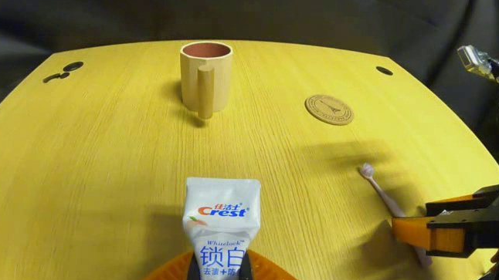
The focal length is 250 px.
If the two were slid sideways, each keeping its distance from the camera, until they overlapped in the picture, which of the toothpaste tube or the beige cup would be partly hidden?
A. the toothpaste tube
B. the beige cup
B
Is the coaster at pixel [328, 109] lost if only the right half of the frame is kept?
A. yes
B. no
B
Suppose a robot drags the coaster at pixel [328, 109] a little to the right. Relative to the image, is that toward the centre or away from the centre?
A. toward the centre
B. away from the centre
B
